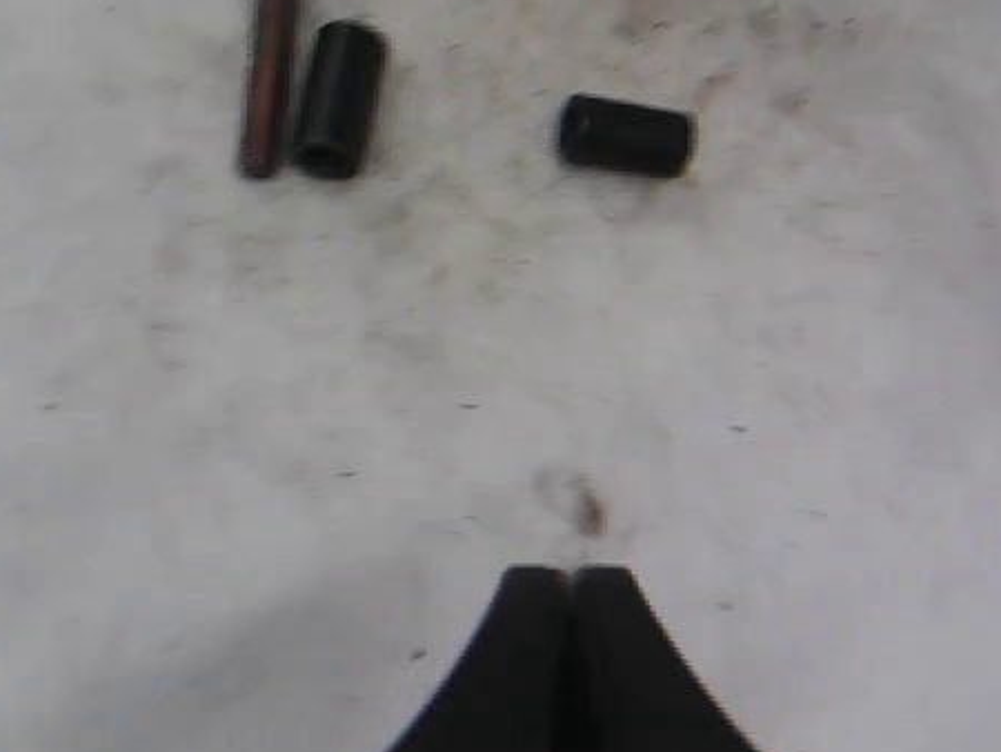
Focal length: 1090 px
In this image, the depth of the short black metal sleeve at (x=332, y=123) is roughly 0.26 m.
